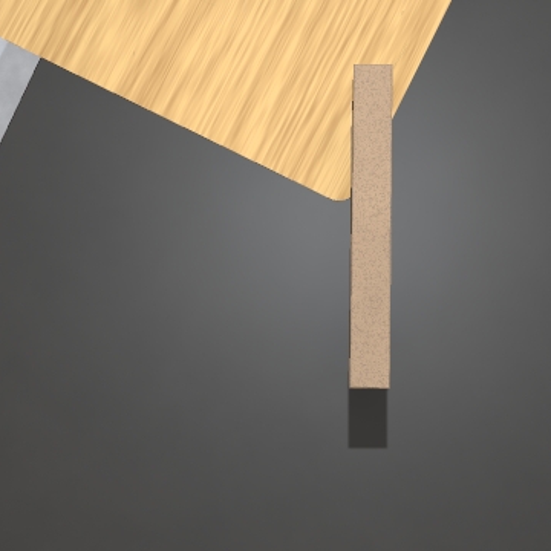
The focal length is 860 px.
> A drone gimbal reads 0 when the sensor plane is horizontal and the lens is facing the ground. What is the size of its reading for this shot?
~6 deg
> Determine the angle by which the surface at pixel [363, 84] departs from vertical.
~89 deg
